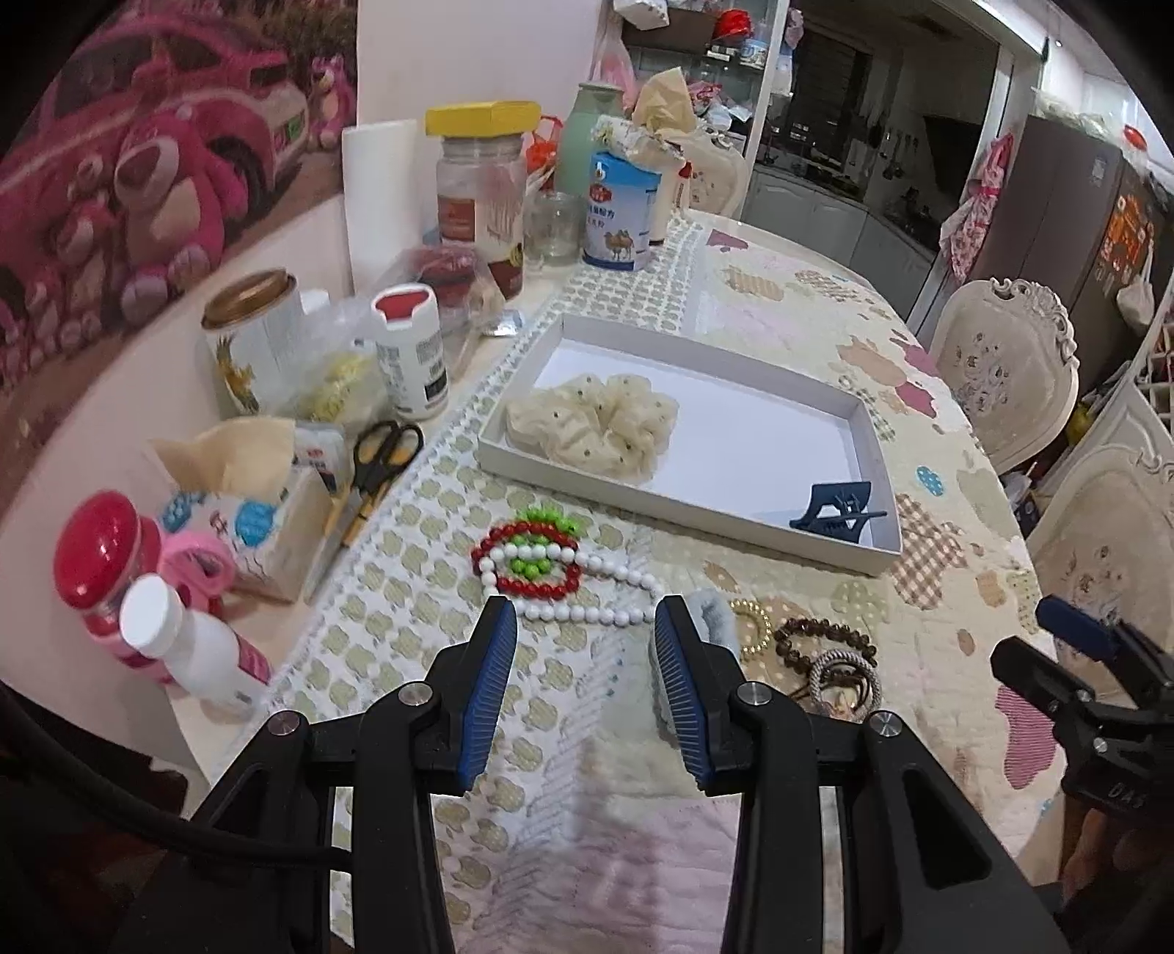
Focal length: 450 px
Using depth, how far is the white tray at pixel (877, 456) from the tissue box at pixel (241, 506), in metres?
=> About 0.522 m, straight-line.
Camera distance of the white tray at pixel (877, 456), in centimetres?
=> Estimated at 36.4 cm.
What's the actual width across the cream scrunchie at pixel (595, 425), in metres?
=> Probably around 0.122 m.
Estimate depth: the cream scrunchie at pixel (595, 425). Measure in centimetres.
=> It's about 34.0 cm away.
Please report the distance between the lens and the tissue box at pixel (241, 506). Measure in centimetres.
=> 23.6 cm or so.
